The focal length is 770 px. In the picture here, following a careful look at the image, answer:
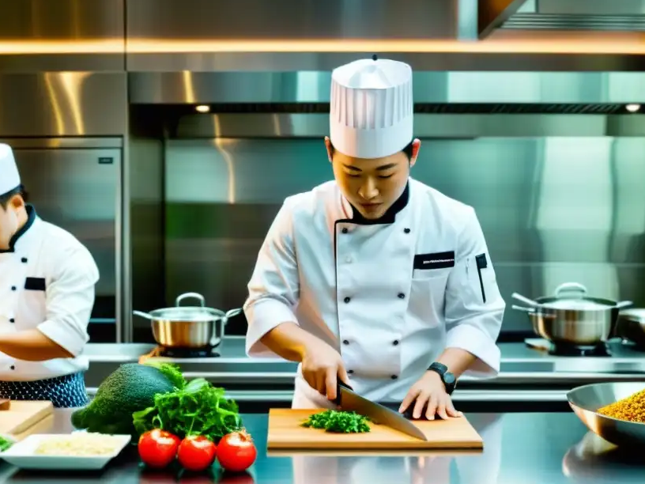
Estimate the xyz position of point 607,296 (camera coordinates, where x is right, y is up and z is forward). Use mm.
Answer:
(1527, -290, 4095)

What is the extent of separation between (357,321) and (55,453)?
839mm

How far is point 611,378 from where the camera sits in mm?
3074

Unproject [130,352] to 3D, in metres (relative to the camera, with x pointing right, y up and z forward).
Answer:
(-0.83, -0.48, 3.36)

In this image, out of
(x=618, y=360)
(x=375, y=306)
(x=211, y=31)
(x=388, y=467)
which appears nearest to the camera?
(x=388, y=467)

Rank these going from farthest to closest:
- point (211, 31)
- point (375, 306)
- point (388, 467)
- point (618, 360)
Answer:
1. point (211, 31)
2. point (618, 360)
3. point (375, 306)
4. point (388, 467)

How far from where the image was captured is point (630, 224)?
4.09 m

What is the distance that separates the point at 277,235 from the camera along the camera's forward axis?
2.05m

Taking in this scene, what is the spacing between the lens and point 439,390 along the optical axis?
1.77 meters

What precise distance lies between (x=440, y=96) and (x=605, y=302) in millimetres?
1235

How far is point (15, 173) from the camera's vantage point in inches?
98.3

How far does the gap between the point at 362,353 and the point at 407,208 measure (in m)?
0.40

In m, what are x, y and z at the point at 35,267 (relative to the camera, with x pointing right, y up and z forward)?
(-0.94, -0.08, 2.53)

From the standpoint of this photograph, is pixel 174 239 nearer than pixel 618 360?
No

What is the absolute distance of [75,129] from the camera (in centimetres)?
360

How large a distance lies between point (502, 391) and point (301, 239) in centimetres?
145

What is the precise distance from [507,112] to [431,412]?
258 cm

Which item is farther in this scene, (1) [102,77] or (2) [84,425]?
(1) [102,77]

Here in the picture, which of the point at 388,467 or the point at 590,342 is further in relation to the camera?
the point at 590,342

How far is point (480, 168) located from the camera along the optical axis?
4114 millimetres

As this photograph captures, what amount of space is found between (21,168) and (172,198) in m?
0.81

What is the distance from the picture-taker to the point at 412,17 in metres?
3.65

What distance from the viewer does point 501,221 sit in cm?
412
